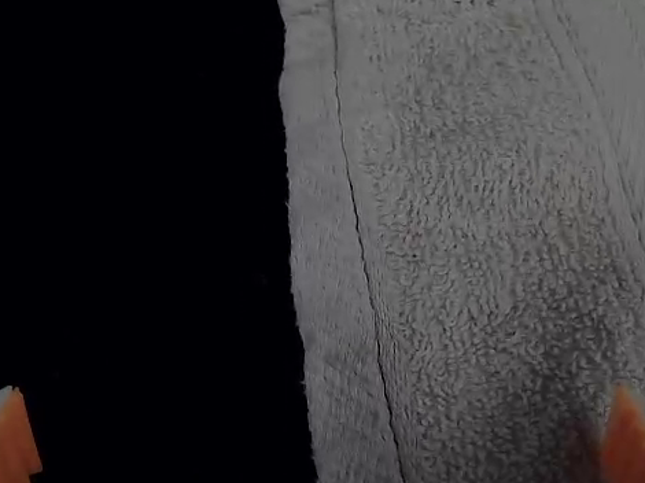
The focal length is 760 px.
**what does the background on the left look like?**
it's just a plain, very dark black area with no clear detail.

**How far does the towel located at (479, 247) lie from the point of view of this shot? Round it. Reply in plain English.**
It's roughly 0.14 meters from the lens.

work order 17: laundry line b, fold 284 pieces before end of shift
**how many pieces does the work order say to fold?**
284 pieces

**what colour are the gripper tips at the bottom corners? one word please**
orange

**Estimate the true distance between the point at (542, 320) and the towel located at (479, 247). Round it. Reply in plain English.**
It's about 0.02 meters.

**i need the depth for the point at (288, 221)
Round it. Reply in plain English.**
0.14 meters from the camera.

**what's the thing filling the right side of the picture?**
it's a terry cloth towel with a stitched hem.

**Depth-wise, the point at (474, 350) or the point at (549, 65): which comes first? Reply in plain English.**
Going with the point at (474, 350).

